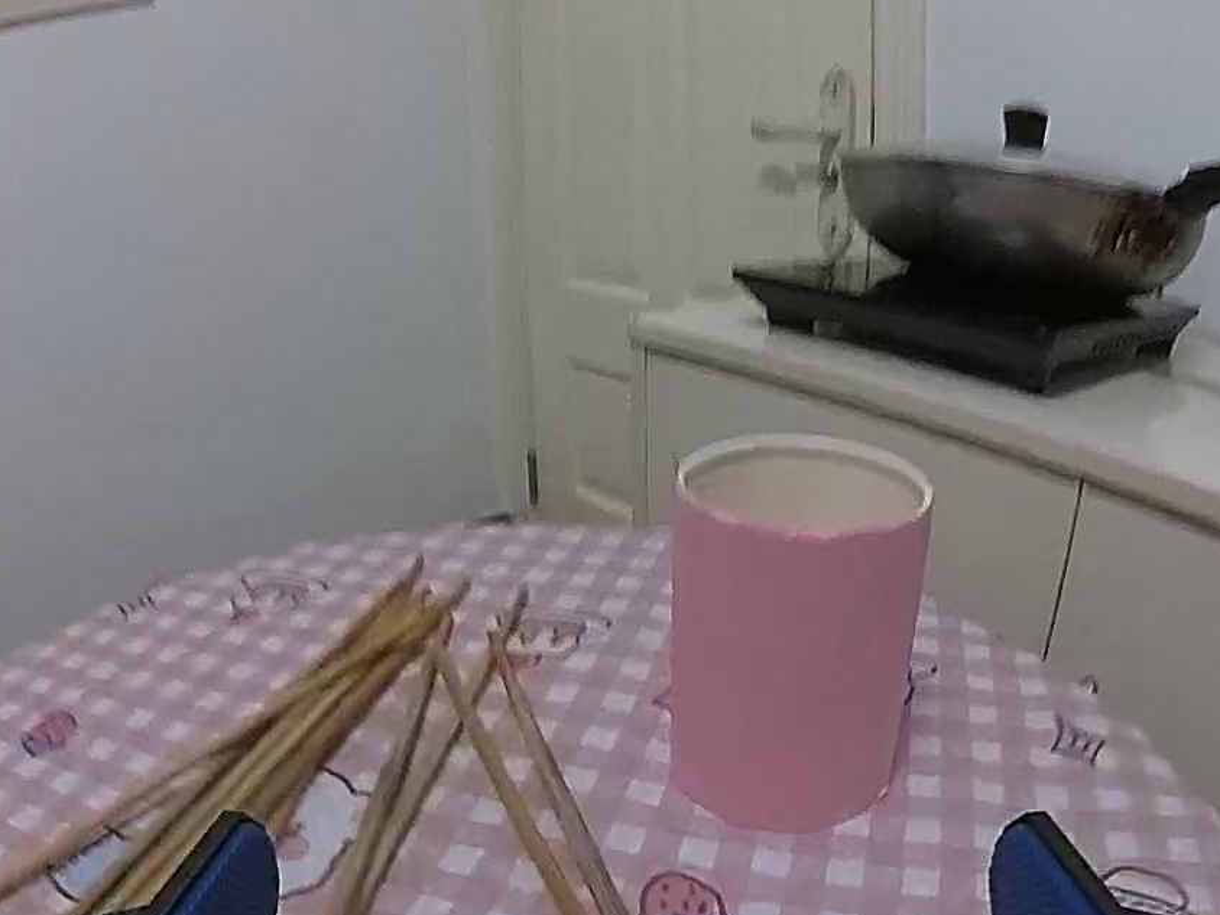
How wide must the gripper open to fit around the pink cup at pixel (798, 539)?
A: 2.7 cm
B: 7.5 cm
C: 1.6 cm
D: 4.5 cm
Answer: B
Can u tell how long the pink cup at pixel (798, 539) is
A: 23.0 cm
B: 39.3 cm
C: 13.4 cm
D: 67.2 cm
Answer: C
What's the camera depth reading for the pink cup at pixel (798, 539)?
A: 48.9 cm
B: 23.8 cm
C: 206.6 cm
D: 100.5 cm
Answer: B
